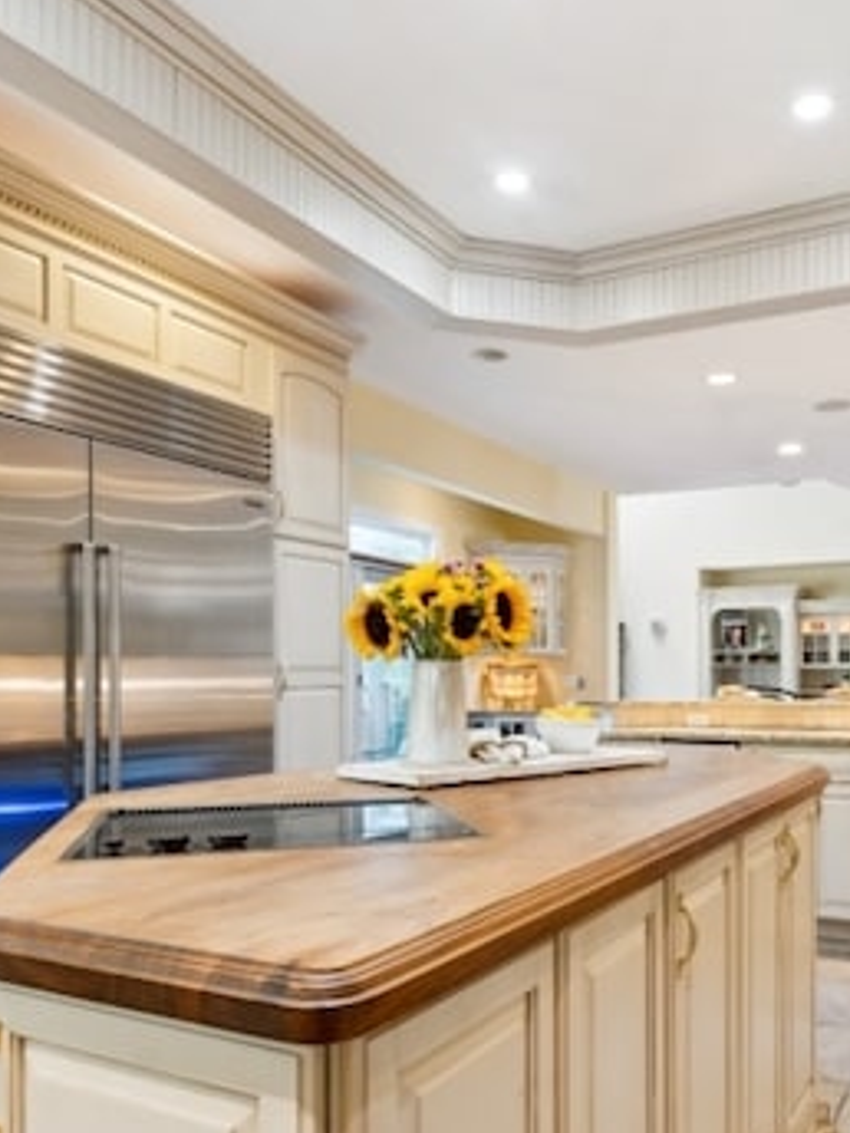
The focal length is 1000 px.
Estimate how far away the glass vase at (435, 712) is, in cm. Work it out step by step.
Endpoints: (435, 660), (435, 764)
True size ≈ 22.2 cm
Size in pixels = 764 - 660 = 104 px
Distance from the camera = focal length × true size / size in pixels = 1000 × 22.2 / 104 = 213.5 cm
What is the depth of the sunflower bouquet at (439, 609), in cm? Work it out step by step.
Endpoints: (344, 617), (536, 606)
True size ≈ 38.5 cm
Size in pixels = √((536 - 344)² + (617 - 606)²) = 192 px
Distance from the camera = focal length × true size / size in pixels = 1000 × 38.5 / 192 = 200.5 cm
